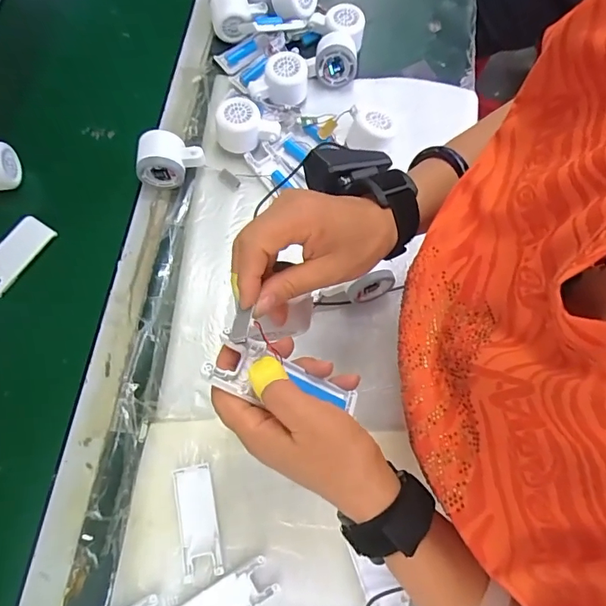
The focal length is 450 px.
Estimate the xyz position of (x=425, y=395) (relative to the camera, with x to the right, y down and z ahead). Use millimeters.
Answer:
(74, 56, 271)

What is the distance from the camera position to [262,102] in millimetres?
619

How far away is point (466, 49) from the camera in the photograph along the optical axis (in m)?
0.704

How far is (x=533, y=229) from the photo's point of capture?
24.1 centimetres

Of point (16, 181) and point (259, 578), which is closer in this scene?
point (259, 578)

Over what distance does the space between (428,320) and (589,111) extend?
138 mm

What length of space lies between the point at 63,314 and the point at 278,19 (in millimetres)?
503

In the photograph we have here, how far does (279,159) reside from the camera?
60.3cm

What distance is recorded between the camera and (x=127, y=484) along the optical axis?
19.20 inches

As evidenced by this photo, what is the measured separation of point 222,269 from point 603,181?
17.25 inches

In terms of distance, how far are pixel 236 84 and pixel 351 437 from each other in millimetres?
565

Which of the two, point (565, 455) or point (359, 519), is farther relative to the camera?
point (359, 519)

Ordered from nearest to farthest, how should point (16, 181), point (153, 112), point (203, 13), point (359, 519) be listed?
1. point (359, 519)
2. point (16, 181)
3. point (203, 13)
4. point (153, 112)

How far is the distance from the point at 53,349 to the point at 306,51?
56.6 centimetres

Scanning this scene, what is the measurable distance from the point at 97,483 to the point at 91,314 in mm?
210

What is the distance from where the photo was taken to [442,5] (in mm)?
726

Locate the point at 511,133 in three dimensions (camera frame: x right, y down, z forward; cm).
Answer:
(12.5, -10.2, 27.1)

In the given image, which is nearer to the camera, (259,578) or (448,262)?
(448,262)

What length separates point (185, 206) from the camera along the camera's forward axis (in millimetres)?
591

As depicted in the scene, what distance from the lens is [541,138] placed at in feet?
0.828

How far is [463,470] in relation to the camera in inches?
9.67

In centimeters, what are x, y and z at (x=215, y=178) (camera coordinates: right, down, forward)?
(-11.6, -16.5, 59.9)

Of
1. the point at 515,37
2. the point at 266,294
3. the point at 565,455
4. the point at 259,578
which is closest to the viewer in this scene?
the point at 565,455
